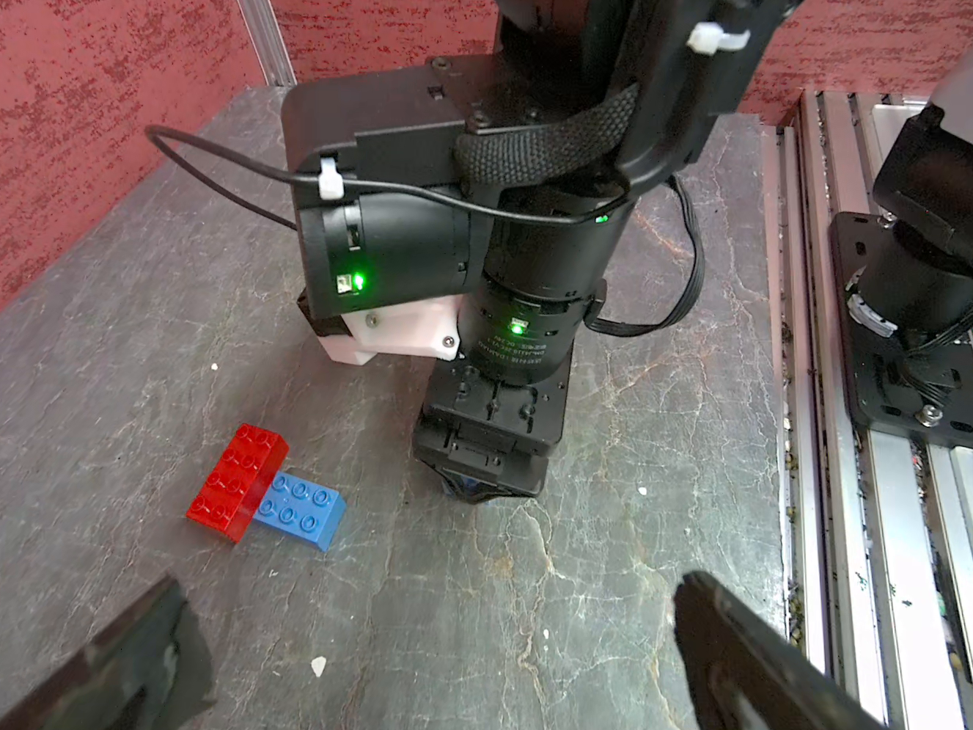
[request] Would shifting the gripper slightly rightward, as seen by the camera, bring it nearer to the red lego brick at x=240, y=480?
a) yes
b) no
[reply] b
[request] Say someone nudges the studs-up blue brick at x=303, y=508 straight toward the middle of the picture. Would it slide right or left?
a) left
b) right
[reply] b
